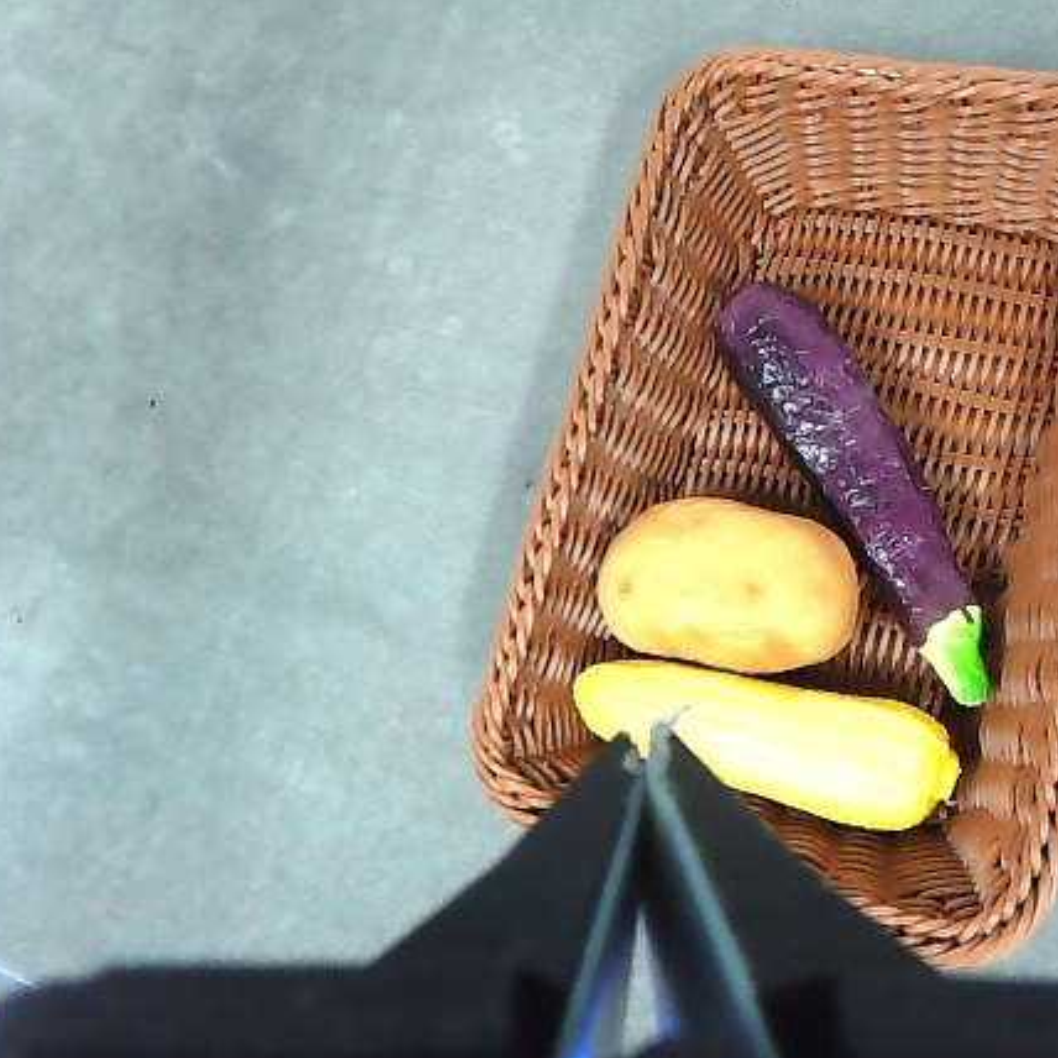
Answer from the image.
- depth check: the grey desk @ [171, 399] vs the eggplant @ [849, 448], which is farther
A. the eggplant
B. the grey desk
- B
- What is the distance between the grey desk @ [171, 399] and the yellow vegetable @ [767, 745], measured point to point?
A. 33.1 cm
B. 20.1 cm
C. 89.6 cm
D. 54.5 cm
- A
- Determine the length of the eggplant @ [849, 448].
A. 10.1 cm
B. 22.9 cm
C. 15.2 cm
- C
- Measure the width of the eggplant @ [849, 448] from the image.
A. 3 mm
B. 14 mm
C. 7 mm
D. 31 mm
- D
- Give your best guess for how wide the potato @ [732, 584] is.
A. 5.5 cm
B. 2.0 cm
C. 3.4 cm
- A
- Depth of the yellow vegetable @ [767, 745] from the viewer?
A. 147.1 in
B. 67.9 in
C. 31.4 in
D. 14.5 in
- D
